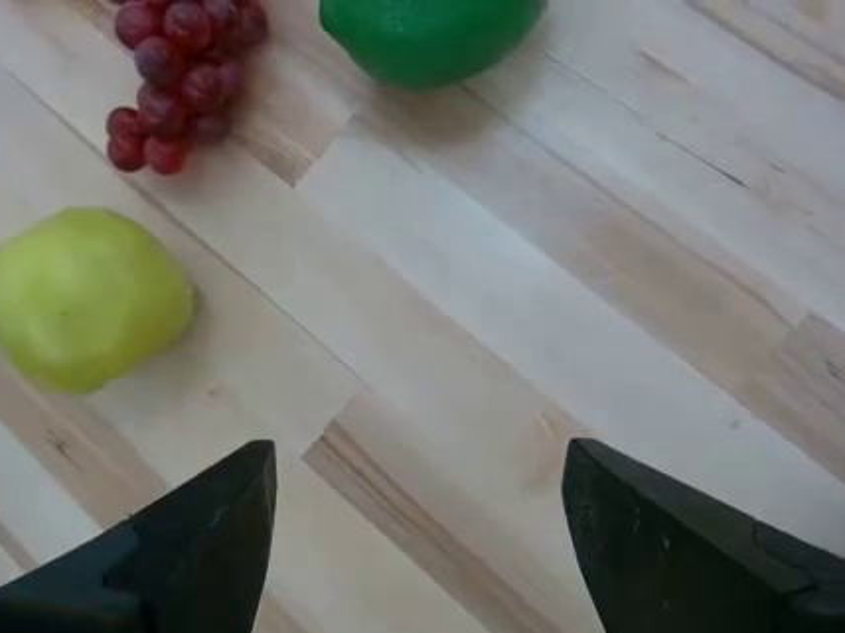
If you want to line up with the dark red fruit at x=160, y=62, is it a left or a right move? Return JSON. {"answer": "left"}
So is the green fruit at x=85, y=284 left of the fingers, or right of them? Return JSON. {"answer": "left"}
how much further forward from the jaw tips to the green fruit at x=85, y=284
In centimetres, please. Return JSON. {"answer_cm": 13.6}
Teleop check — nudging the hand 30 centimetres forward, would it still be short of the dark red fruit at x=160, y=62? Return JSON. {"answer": false}
